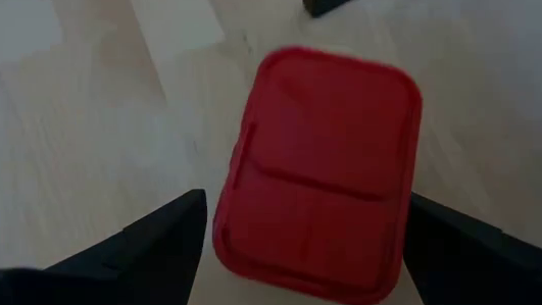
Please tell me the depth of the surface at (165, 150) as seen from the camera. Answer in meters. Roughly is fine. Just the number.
0.18
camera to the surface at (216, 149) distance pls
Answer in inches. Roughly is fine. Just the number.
7
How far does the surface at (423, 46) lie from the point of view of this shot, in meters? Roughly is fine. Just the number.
0.19
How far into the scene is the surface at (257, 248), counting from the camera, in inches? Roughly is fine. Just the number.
3
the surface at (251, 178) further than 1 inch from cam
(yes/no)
Yes
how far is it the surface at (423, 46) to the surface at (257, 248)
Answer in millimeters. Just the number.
166
